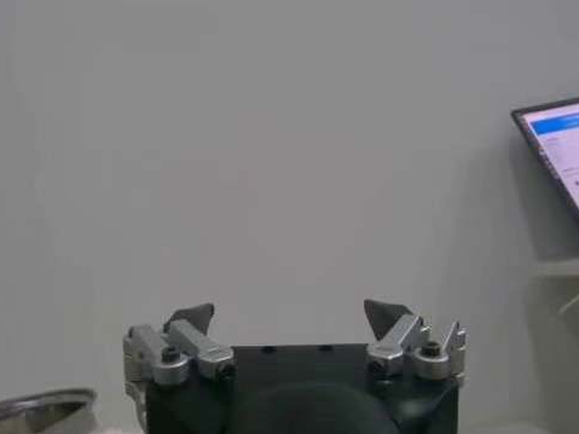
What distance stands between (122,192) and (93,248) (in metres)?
0.101

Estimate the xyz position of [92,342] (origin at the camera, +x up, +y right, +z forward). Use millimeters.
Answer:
(-198, -311, 613)

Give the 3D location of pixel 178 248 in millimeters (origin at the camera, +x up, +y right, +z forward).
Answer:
(-51, -179, 634)

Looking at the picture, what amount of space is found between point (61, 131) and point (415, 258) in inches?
24.12

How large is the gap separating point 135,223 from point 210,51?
31.1 cm

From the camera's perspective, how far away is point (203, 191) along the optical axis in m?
0.643

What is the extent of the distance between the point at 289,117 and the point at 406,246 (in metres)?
0.278

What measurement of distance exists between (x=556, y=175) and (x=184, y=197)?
56.0cm

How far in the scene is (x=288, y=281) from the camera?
619 millimetres

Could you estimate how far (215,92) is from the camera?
65.9 centimetres

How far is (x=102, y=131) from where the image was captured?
65.2cm

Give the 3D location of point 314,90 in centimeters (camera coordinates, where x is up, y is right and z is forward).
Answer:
(20.9, 4.1, 66.1)

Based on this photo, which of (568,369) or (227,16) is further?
(227,16)

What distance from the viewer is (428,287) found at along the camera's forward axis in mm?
617

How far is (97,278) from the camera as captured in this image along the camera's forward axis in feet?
2.059

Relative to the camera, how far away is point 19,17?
26.58 inches

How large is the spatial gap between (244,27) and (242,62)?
63 mm

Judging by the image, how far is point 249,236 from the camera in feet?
2.071

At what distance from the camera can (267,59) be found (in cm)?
66.7
